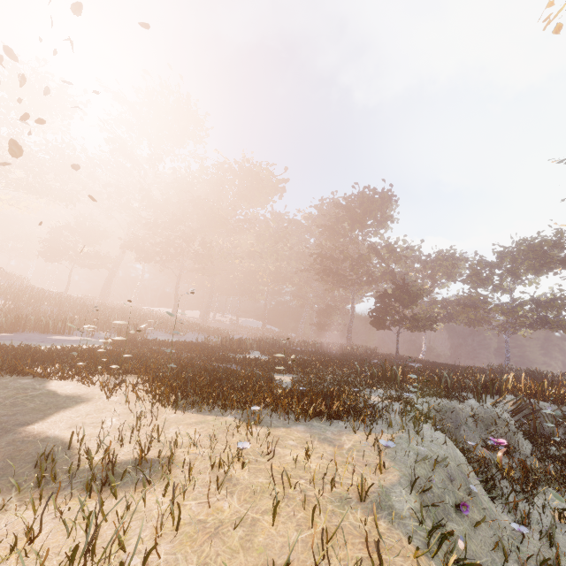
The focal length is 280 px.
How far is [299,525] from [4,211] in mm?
83101

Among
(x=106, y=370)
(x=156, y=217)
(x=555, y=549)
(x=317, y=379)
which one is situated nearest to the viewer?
(x=555, y=549)

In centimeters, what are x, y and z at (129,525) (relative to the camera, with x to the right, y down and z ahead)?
(-168, 266, 310)

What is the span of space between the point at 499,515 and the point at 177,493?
223 inches

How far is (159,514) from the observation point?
10.7 ft

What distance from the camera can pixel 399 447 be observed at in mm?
5434

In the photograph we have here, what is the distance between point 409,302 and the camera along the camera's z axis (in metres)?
30.6

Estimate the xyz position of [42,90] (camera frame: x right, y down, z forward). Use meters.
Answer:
(-30.15, -24.07, 35.41)

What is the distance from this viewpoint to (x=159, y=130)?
4838 centimetres

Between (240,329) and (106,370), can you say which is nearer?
(106,370)

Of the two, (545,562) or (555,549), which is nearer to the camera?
(545,562)

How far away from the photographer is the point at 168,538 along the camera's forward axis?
2.91 metres

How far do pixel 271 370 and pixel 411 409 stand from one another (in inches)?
254

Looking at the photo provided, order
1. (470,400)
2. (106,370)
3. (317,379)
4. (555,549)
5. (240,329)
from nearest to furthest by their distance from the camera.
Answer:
(555,549) → (106,370) → (317,379) → (470,400) → (240,329)

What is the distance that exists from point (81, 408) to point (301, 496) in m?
5.19

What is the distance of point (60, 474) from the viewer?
3977mm

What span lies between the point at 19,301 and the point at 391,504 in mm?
34636

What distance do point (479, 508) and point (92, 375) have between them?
32.2 feet

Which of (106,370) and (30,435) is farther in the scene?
(106,370)

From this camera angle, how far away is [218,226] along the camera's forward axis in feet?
155

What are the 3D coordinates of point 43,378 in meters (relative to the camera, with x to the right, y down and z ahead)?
(-6.41, 2.55, 7.58)

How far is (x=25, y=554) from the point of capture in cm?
250

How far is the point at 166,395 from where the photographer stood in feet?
22.1
